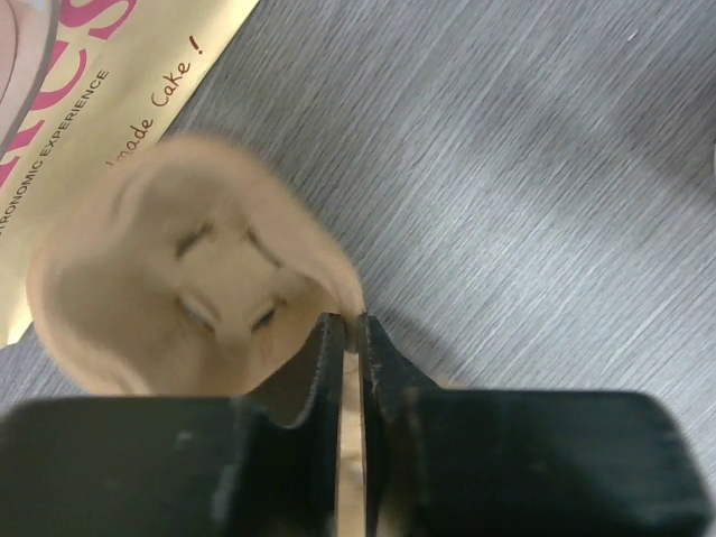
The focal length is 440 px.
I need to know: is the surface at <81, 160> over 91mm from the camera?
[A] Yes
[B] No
[A] Yes
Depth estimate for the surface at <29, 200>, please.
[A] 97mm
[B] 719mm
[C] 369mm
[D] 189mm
[D] 189mm
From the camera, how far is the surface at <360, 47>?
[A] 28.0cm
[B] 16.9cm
[B] 16.9cm
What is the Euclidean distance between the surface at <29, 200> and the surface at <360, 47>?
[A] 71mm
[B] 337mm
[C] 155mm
[C] 155mm
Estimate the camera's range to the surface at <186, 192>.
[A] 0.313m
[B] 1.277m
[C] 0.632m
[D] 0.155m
[D] 0.155m
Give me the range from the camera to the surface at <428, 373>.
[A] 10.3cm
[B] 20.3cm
[B] 20.3cm
